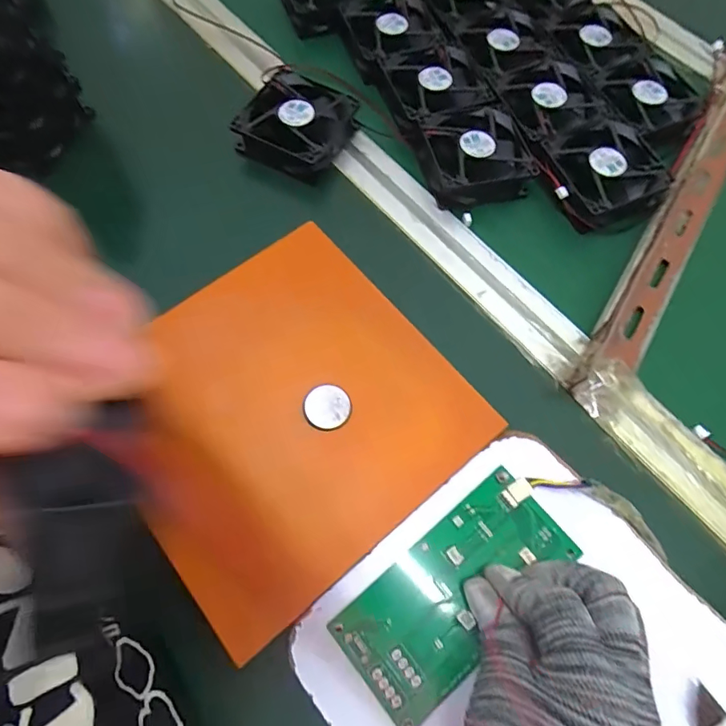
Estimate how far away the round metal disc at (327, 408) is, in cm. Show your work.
Endpoints: (302, 407), (352, 407)
Physical size ~ 3.1 cm
Size in the image = 352 - 302 = 50 px
Focal length ~ 470 px
Distance from the camera = focal length * physical size / size in the image = 470 * 3.1 / 50 = 29.1 cm
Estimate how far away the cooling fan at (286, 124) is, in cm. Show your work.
Endpoints: (245, 105), (344, 148)
Physical size ~ 9.1 cm
Size in the image = sqrt((344 - 245)**2 + (148 - 105)**2) = 108 px
Distance from the camera = focal length * physical size / size in the image = 470 * 9.1 / 108 = 39.6 cm
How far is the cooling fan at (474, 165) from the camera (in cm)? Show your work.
Endpoints: (420, 169), (524, 145)
Physical size ~ 8.9 cm
Size in the image = sqrt((524 - 420)**2 + (169 - 145)**2) = 107 px
Distance from the camera = focal length * physical size / size in the image = 470 * 8.9 / 107 = 39.1 cm
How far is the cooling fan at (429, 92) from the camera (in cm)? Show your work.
Endpoints: (384, 100), (473, 66)
Physical size ~ 8.4 cm
Size in the image = sqrt((473 - 384)**2 + (100 - 66)**2) = 95 px
Distance from the camera = focal length * physical size / size in the image = 470 * 8.4 / 95 = 41.6 cm
